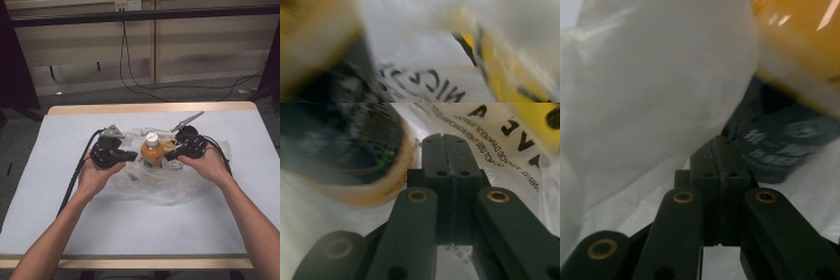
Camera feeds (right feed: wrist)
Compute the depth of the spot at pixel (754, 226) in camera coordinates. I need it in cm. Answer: Its depth is about 6.6 cm.
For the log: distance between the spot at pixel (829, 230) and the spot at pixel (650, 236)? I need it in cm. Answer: About 18.2 cm, straight-line.
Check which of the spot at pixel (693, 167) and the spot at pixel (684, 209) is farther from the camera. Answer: The spot at pixel (693, 167) sits farther back.
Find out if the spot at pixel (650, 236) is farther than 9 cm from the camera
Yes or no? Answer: no
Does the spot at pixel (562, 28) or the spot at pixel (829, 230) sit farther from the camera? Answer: The spot at pixel (562, 28), by depth.
